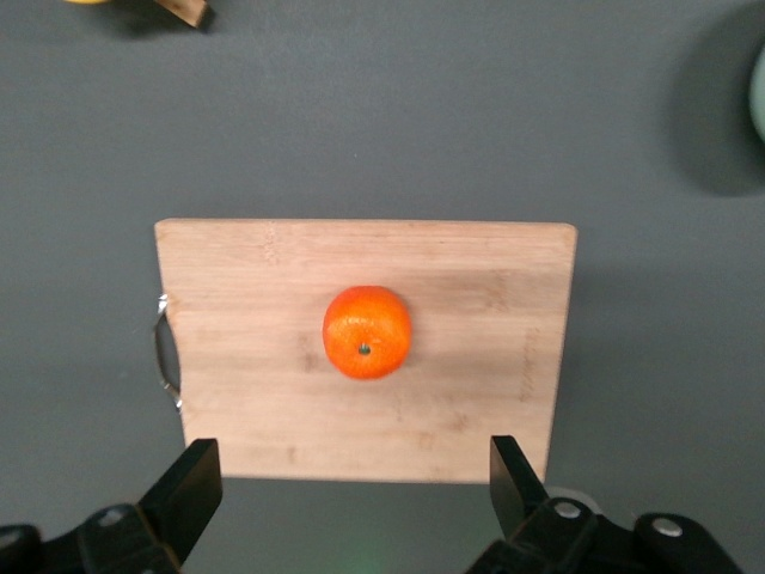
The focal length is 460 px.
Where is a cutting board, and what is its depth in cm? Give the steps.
Pixel: (251, 286)
Edge pixels: (176, 348), (561, 353)
Apparent span = √((561 - 176)² + (353 - 348)²) = 385 px
True span ≈ 32.8 cm
Depth = focal length · true span / apparent span = 460 · 32.8 / 385 = 39.2 cm
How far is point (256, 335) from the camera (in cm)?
39.3
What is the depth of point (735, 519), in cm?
45.0
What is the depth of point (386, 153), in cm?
35.7
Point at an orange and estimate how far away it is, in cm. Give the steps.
Pixel: (367, 323)
Edge pixels: (366, 286), (366, 378)
Apparent span = 378 - 286 = 92 px
True span ≈ 7.0 cm
Depth = focal length · true span / apparent span = 460 · 7.0 / 92 = 35.0 cm
